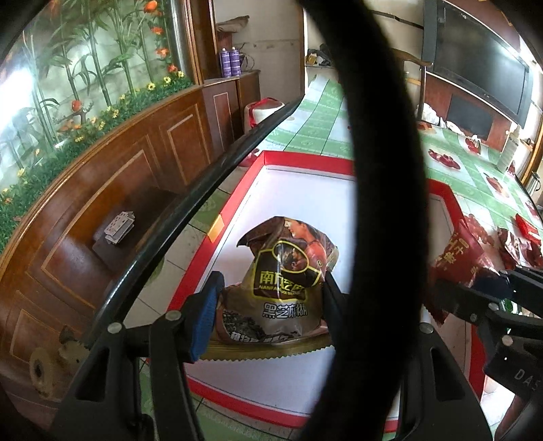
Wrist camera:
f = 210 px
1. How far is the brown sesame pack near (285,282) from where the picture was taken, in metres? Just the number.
0.097
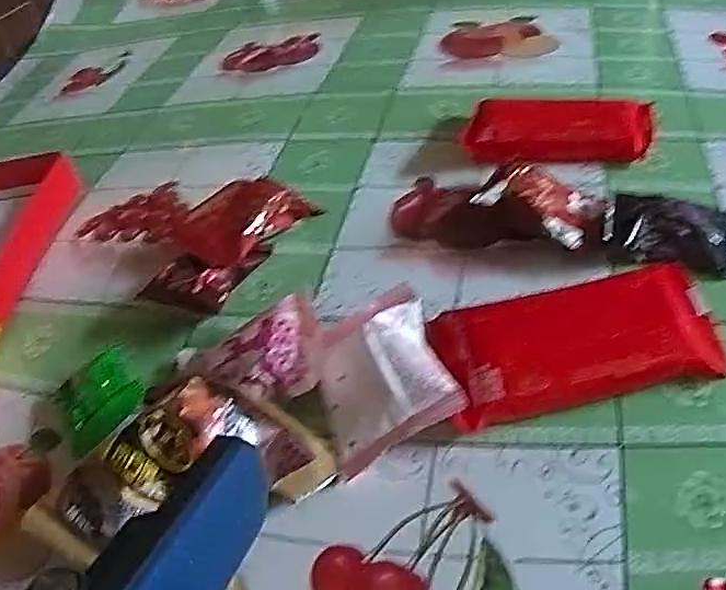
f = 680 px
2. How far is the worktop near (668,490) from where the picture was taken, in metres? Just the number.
0.207
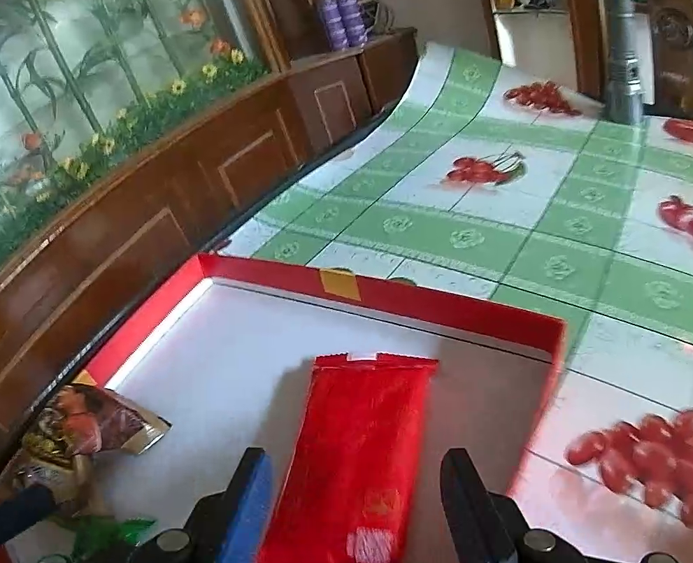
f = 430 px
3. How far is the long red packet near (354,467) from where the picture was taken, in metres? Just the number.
0.156
